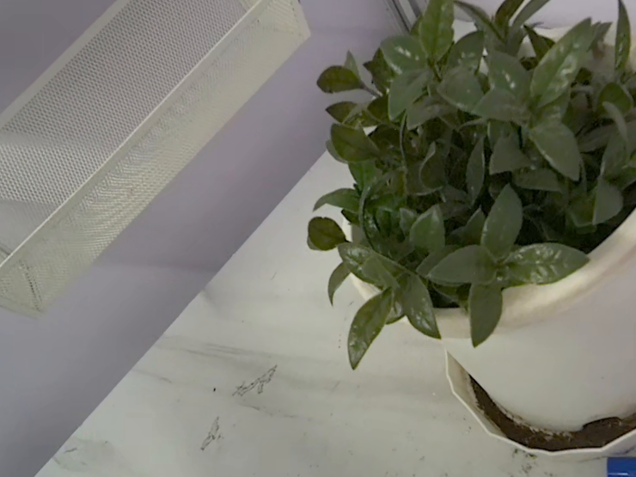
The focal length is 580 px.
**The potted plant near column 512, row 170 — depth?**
206 millimetres.

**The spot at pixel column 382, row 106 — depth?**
255 millimetres.

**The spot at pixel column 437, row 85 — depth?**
217 millimetres.

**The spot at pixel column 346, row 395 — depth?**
426 millimetres.

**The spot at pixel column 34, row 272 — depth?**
469 millimetres.

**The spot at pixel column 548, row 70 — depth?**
186 millimetres.

